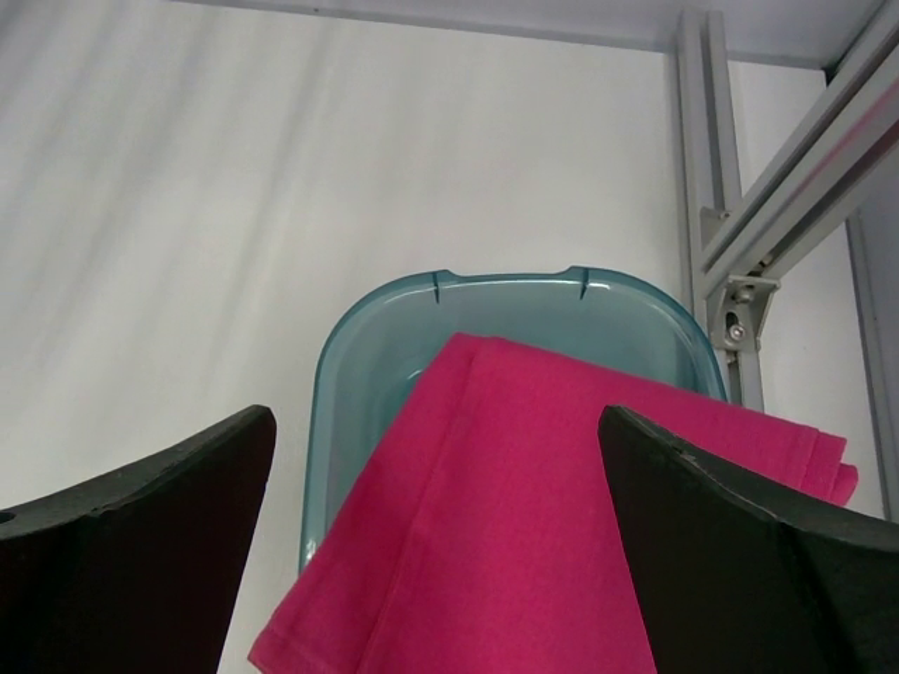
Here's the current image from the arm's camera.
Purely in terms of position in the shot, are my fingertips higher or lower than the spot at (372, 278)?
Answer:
lower
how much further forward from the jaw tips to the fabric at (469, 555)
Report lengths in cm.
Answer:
3.1
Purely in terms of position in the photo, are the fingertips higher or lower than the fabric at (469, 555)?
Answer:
higher
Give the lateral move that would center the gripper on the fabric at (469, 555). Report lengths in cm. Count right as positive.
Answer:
1.6
